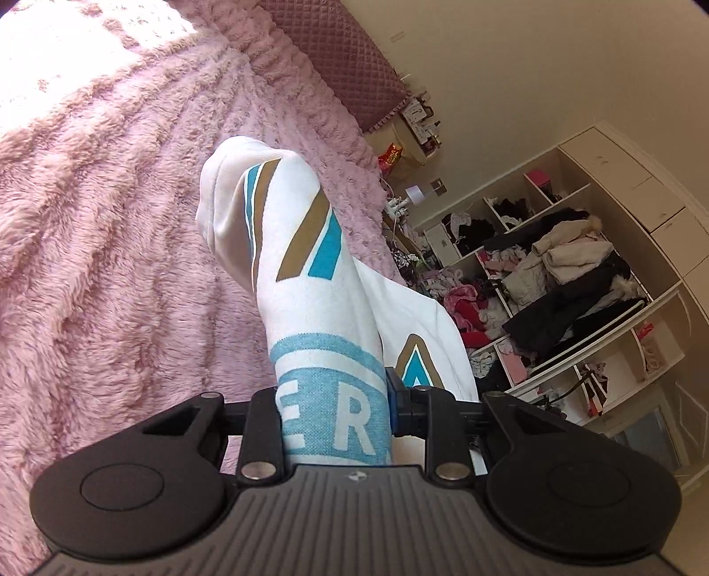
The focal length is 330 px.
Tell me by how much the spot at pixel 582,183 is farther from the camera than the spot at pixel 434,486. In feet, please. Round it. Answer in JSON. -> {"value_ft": 8}
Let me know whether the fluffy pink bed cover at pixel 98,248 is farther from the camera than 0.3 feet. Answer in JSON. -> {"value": true}
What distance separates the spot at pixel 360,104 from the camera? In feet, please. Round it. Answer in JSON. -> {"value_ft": 6}
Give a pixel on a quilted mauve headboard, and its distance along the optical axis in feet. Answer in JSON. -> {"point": [336, 57], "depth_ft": 5}
